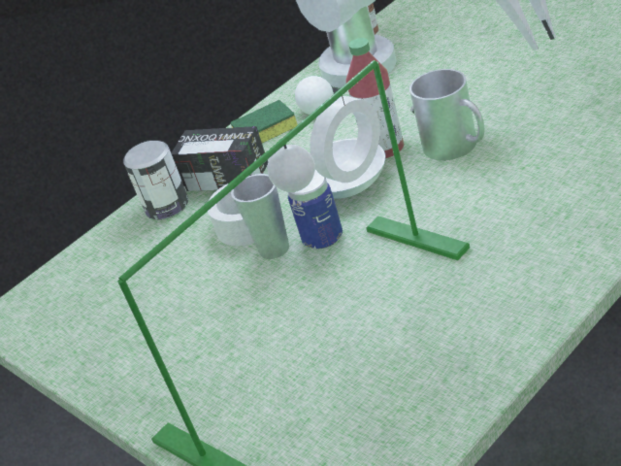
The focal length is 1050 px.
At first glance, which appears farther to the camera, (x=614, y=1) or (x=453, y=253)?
(x=614, y=1)

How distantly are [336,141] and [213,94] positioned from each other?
2105mm

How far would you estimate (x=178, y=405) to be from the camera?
1191 mm

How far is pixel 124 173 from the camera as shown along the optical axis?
3.435m

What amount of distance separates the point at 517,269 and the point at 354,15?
2.064 feet

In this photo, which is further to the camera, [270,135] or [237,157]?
[270,135]

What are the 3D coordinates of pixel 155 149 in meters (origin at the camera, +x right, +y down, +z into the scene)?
(-0.243, -0.132, 1.643)

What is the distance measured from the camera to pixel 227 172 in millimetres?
1679

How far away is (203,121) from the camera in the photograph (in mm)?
3574

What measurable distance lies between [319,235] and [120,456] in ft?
3.811

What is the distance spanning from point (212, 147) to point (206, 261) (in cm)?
21.0

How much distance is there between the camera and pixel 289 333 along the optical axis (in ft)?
4.577

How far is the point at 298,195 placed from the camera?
1.462 meters

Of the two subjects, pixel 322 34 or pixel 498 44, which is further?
pixel 322 34

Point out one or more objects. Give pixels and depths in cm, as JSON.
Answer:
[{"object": "sponge", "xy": [269, 120], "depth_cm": 178.7}, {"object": "ball", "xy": [312, 93], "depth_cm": 177.4}]

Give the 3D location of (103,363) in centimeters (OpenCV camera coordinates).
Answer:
(-28.6, 18.0, 144.1)

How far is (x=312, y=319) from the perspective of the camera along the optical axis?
4.609 feet

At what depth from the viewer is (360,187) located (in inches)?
61.58
